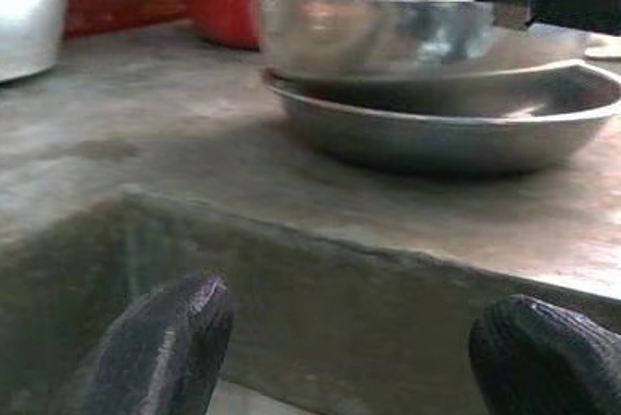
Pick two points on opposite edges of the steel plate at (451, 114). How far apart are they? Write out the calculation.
Actual size: about 3.7 cm
Edges: (451, 79), (453, 175)
Apparent size = sqrt((453 - 451)^2 + (175 - 79)^2) = 96 px
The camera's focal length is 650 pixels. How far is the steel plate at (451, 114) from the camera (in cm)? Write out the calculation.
Distance = focal length * actual size / apparent size = 650 * 3.7 / 96 = 25.1 cm
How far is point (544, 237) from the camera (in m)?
0.213
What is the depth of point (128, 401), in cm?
6.4
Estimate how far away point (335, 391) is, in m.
0.240
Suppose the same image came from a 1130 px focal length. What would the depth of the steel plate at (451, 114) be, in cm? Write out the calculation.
Distance = focal length * actual size / apparent size = 1130 * 3.7 / 96 = 43.6 cm
